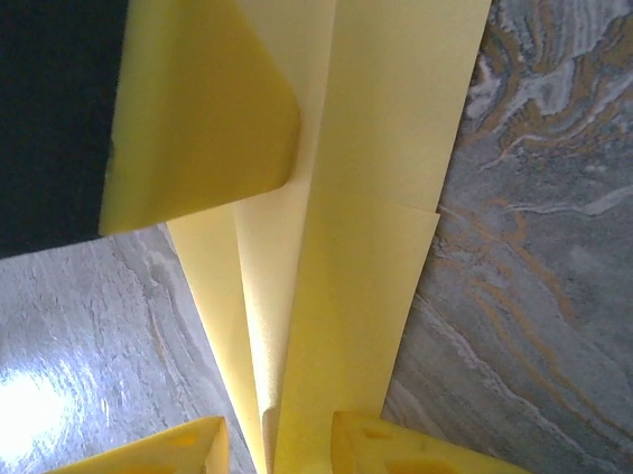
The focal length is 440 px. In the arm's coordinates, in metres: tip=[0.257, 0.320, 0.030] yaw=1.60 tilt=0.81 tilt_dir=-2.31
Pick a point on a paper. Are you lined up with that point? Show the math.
Paper: at (392, 66)
Where the gripper would land if it went straight down: (306, 425)
Error right in the image ≈ 0.026 m
Error up in the image ≈ 0.076 m
Image right, in the arm's axes = (cos(yaw), sin(yaw)) = (cos(1.60), sin(1.60)) = (-0.029, 1.000)
Image up, in the arm's axes = (-sin(yaw), cos(yaw)) = (-1.000, -0.029)
Move = error right · image right + error up · image up = 0.026 · (-0.029, 1.000) + 0.076 · (-1.000, -0.029) = (-0.077, 0.024) m
Goal = tip + move = (0.257, 0.320) + (-0.077, 0.024) = (0.180, 0.344) m
Distance to move = √((-0.077)² + 0.024²) = 0.081 m
Lined up (within 0.02 m)? 0.081 ≥ 0.02, so no
